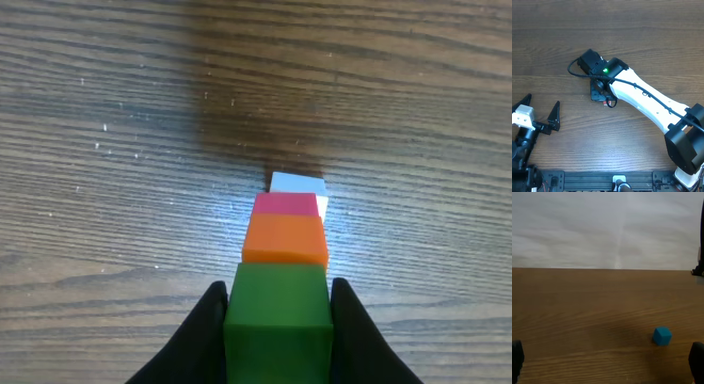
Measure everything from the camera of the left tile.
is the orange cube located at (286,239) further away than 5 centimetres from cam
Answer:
yes
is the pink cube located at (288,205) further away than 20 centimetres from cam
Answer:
no
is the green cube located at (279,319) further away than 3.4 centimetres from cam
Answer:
yes
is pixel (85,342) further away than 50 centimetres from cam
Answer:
no
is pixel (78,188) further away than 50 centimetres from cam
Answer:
no
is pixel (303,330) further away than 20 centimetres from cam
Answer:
no
